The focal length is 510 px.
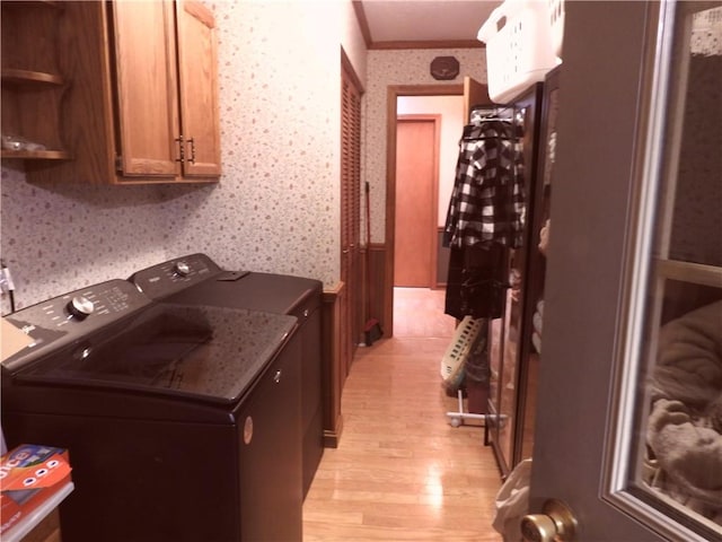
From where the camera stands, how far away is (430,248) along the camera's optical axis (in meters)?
6.31

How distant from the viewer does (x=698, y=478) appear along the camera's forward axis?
697 millimetres

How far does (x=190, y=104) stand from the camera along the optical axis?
6.68 ft

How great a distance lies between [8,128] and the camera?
4.63 feet

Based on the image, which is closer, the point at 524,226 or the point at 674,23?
the point at 674,23

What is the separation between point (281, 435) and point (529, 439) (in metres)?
1.01

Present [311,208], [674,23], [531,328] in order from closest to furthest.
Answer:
[674,23] → [531,328] → [311,208]

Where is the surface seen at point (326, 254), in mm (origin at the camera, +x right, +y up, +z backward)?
(-174, 83, -2582)

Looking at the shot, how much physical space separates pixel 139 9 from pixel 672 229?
5.41 feet

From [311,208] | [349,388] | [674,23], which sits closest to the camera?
[674,23]

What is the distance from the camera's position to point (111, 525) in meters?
1.21

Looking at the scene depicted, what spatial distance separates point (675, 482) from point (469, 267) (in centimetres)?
193

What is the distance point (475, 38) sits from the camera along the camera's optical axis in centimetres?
396

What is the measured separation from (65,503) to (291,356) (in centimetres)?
73

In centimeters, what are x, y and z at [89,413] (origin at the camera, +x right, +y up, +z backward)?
(-62, -33, -117)

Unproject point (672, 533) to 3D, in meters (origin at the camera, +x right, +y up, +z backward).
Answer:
(0.35, -0.29, -0.57)

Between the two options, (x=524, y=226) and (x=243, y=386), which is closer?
(x=243, y=386)

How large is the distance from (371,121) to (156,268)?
252 cm

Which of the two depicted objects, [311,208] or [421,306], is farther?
[421,306]

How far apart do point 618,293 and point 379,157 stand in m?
3.70

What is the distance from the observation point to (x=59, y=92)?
144 cm

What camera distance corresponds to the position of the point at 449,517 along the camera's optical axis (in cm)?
213

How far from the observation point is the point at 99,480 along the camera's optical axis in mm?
1187
